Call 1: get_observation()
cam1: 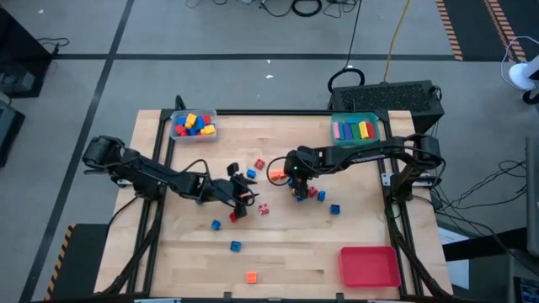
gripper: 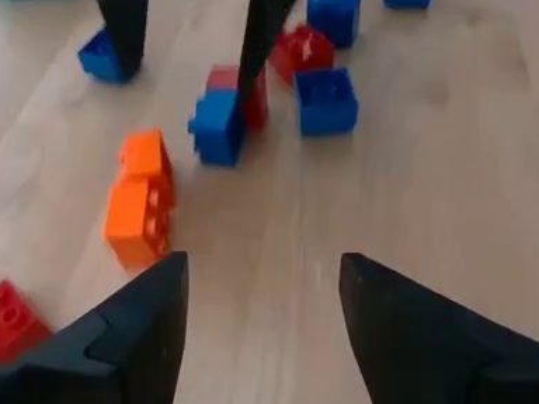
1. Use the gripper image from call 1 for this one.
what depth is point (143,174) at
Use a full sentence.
The camera sees point (143,174) at a depth of 8.7 inches.
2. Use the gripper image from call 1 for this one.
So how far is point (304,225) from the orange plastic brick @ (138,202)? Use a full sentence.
A string stretched from point (304,225) to the orange plastic brick @ (138,202) would measure 3.3 inches.
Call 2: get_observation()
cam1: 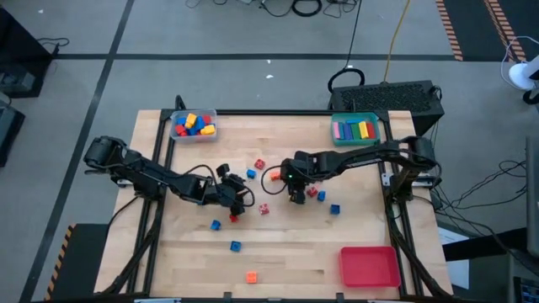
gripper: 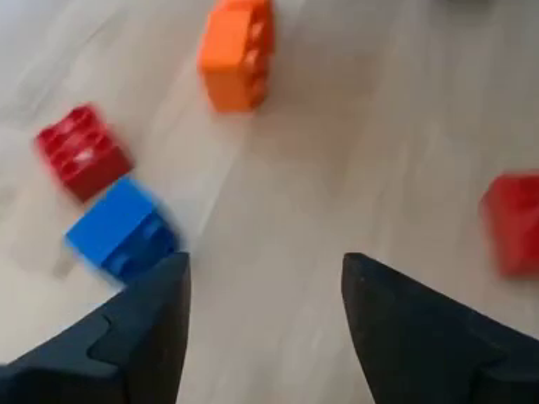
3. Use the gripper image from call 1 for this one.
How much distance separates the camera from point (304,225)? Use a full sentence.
The camera sees point (304,225) at a depth of 9.2 inches.
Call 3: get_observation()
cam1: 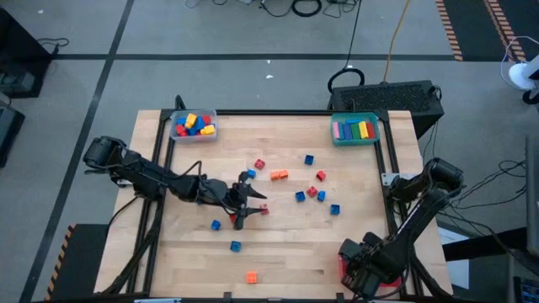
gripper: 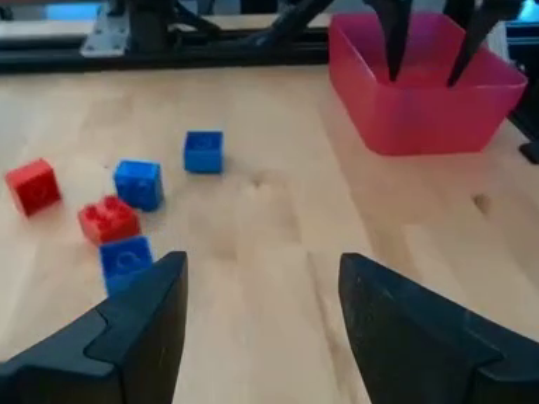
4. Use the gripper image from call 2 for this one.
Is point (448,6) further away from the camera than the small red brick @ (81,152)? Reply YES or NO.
YES
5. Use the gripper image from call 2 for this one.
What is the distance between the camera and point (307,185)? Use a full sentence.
Measured from the camera, point (307,185) is 7.4 inches away.
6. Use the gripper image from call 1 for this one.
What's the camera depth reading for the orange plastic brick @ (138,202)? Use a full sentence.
The orange plastic brick @ (138,202) is at a depth of 8.3 inches.
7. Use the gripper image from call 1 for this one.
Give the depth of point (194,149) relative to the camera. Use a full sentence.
The distance between the lens and point (194,149) is 10.0 inches.
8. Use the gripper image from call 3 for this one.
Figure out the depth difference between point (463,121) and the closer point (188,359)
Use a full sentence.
Seen from the camera, point (463,121) lies further off than point (188,359) by about 5.7 inches.
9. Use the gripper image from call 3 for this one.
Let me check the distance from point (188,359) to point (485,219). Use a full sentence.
The distance separating point (188,359) and point (485,219) is roughly 9.5 inches.
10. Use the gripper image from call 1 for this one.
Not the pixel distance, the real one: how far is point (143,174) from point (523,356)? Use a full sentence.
The Euclidean distance from point (143,174) to point (523,356) measures 7.4 inches.
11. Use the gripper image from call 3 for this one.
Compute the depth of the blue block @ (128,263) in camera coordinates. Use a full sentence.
The distance from the camera to the blue block @ (128,263) is 10.9 inches.
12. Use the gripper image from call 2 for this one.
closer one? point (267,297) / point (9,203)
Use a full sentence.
Comparing point (267,297) with point (9,203), the nearer to the camera is point (267,297).
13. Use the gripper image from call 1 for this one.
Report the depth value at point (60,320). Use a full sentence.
From where the picture was taken, point (60,320) is about 8.3 inches away.
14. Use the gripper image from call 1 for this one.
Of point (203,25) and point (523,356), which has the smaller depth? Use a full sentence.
Of point (203,25) and point (523,356), the shallower in depth is point (523,356).
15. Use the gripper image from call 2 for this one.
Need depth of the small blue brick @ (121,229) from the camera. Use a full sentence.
In camera coordinates, the small blue brick @ (121,229) has a depth of 6.0 inches.
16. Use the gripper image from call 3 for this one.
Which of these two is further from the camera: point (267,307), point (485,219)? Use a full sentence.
Between point (267,307) and point (485,219), the more distant from the lens is point (485,219).
